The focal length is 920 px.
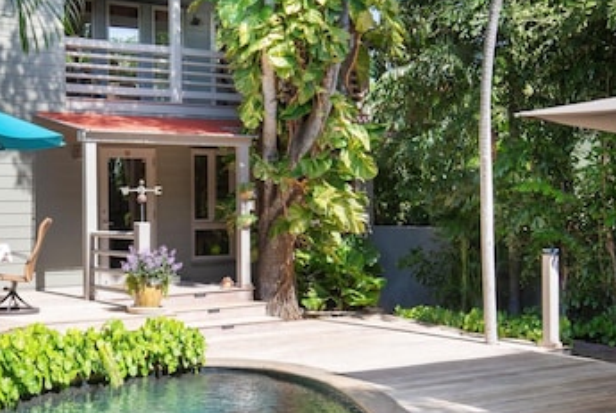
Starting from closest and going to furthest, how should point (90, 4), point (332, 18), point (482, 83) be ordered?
point (482, 83) → point (332, 18) → point (90, 4)

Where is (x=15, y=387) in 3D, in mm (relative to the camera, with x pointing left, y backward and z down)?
(2564, -7863, 1580)

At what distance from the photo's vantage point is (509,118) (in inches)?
490

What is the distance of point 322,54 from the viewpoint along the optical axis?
41.7ft

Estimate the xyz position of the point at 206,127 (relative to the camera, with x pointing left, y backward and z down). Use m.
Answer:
(1.62, -14.50, -1.25)

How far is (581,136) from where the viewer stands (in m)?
12.1

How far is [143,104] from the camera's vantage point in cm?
1503

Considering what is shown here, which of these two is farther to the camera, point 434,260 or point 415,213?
point 415,213

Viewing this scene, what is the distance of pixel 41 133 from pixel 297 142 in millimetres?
3853

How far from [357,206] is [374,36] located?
2.49 m

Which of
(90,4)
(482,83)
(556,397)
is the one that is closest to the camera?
(556,397)

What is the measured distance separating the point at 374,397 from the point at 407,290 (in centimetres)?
820

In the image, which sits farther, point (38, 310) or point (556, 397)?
point (38, 310)

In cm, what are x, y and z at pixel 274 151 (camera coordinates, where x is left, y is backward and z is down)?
(51, -1351, -82)

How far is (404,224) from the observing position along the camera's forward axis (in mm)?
17971

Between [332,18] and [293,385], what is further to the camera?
[332,18]

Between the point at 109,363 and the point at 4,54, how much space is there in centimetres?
695

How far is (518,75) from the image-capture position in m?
12.3

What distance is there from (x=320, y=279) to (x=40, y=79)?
540cm

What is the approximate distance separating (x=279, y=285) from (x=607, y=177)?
4781 mm

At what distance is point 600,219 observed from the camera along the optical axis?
1173 centimetres

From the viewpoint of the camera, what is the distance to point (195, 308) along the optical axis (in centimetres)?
1274

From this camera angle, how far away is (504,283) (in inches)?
555
